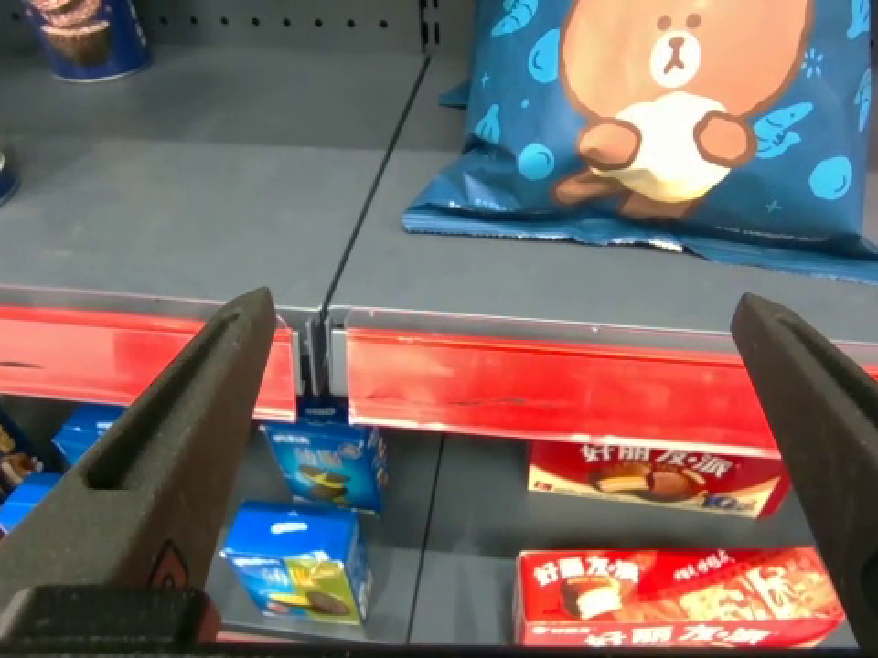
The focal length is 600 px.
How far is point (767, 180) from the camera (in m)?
0.252
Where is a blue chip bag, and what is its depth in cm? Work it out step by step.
Position in the image: (670, 112)
Endpoints: (468, 96), (866, 142)
Span in the image = sqrt((866 - 468)^2 + (142 - 96)^2) = 401 px
Real span ≈ 17.2 cm
Depth = focal length * real span / span in the image = 600 * 17.2 / 401 = 25.7 cm
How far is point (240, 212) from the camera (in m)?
0.312
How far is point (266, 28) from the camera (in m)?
0.465
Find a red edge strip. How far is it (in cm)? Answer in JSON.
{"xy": [498, 386], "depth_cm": 24.8}
